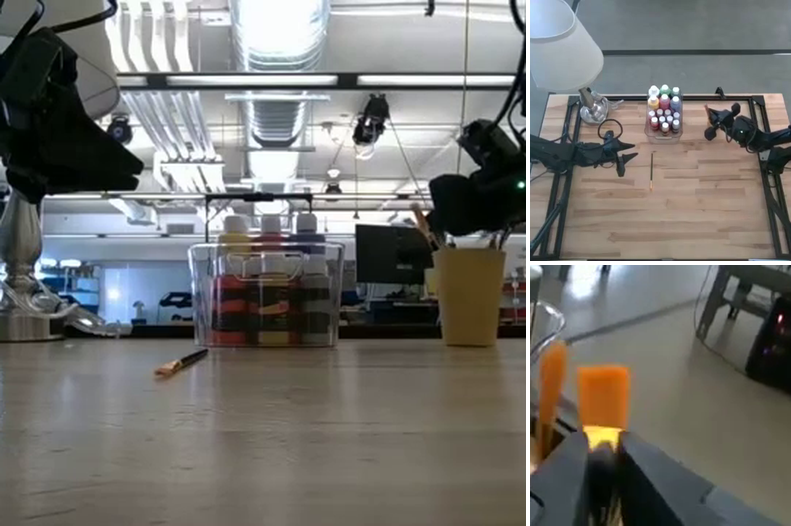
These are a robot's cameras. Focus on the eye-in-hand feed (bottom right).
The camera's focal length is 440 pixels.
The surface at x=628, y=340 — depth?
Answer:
~265.2 cm
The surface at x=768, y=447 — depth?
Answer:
~212.7 cm
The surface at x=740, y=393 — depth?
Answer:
~248.5 cm
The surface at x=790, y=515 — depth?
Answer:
~176.9 cm
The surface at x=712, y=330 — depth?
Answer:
~315.3 cm
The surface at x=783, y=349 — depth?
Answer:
~254.5 cm
